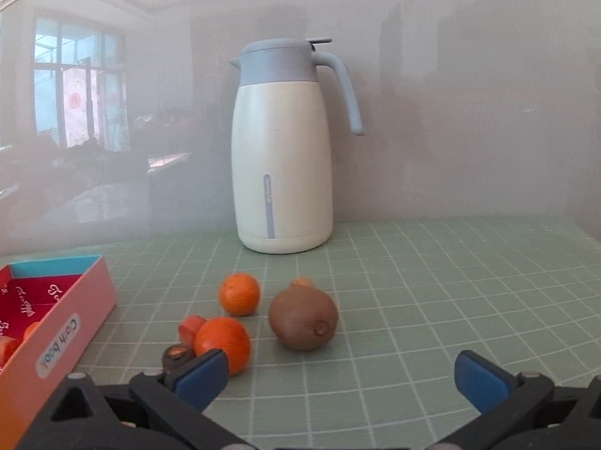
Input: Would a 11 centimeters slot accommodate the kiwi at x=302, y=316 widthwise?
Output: Yep.
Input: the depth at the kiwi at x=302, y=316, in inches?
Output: Approximately 9.5 inches.
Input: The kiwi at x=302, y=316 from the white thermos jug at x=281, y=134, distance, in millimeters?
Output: Approximately 223 millimeters.
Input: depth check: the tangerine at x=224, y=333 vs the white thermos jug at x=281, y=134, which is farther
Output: The white thermos jug.
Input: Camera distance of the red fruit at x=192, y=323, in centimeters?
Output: Approximately 24.4 centimeters.
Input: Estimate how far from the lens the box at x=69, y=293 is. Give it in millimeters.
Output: Approximately 224 millimeters.
